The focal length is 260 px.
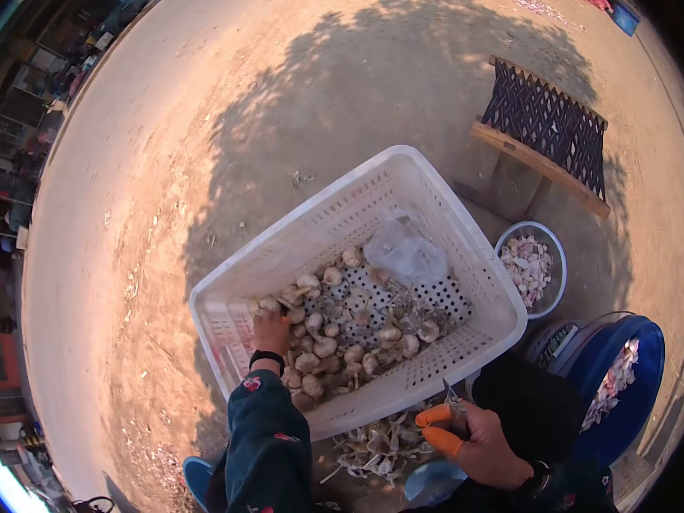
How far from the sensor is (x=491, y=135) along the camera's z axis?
0.380 m

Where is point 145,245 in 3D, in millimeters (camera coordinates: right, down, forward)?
(-1027, -56, 1100)

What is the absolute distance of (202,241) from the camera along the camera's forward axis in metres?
0.921

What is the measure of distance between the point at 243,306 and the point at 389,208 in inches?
17.23

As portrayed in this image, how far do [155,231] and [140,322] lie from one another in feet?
1.613

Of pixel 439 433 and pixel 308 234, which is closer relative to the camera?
pixel 439 433

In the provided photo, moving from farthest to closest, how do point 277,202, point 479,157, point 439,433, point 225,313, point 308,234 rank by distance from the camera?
point 277,202, point 479,157, point 225,313, point 308,234, point 439,433

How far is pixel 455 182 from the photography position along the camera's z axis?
64.8 centimetres

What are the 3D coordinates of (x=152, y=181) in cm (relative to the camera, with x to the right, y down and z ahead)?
(-104.2, -42.1, 114.0)

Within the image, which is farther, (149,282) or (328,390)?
(149,282)

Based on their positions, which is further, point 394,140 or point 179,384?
point 179,384

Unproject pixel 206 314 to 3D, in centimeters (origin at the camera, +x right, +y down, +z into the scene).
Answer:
(-28.8, 12.6, 50.0)

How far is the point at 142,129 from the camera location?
1261 millimetres

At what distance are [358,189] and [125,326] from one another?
1.554 meters

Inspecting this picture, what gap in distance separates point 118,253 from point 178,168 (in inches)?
27.77

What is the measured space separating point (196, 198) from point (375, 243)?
31.59 inches

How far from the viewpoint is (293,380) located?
1.900 feet

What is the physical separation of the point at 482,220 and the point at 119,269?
5.898ft

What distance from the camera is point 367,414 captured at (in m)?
0.346

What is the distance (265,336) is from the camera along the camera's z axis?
0.516 metres

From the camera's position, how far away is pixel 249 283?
56.8cm

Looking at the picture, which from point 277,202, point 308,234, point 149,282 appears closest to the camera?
point 308,234

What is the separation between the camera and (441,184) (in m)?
0.371
